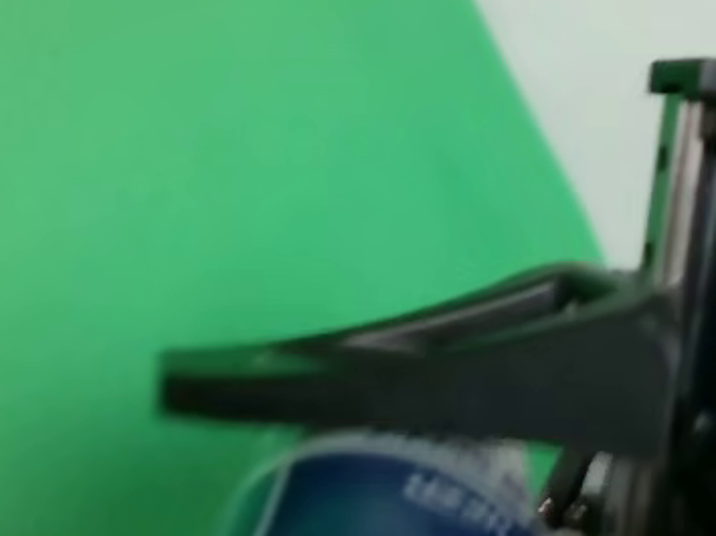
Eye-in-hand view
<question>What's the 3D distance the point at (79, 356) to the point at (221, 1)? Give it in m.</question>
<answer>0.204 m.</answer>
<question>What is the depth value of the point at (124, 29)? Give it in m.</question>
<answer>0.560 m.</answer>
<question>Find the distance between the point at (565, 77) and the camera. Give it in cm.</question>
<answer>81.1 cm.</answer>
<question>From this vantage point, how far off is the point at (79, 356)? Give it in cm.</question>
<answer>49.7 cm.</answer>
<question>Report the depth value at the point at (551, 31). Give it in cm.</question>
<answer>79.8 cm.</answer>
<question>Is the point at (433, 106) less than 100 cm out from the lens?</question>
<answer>Yes.</answer>
